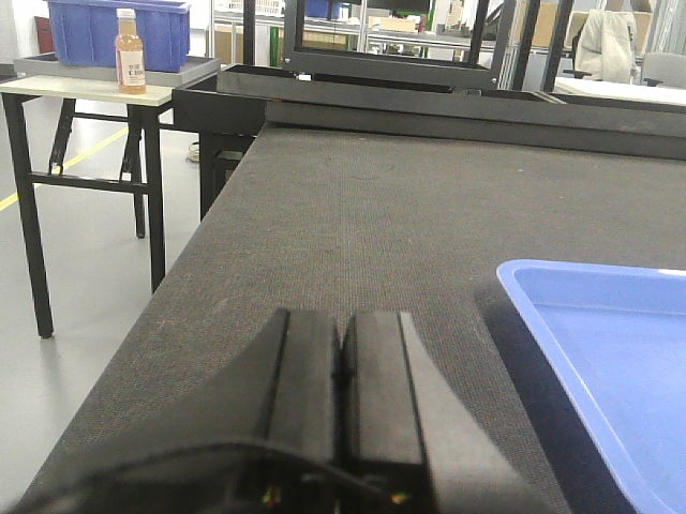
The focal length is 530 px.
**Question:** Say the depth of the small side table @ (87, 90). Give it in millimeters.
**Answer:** 1206 millimeters

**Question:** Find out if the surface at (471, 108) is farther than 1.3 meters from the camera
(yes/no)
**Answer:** no

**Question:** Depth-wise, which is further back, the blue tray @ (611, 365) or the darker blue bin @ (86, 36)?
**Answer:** the darker blue bin

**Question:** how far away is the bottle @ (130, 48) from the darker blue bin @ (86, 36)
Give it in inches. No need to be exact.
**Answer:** 8 inches

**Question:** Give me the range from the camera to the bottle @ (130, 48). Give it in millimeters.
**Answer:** 1191 millimeters

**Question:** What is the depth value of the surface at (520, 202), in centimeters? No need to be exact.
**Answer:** 67 centimeters

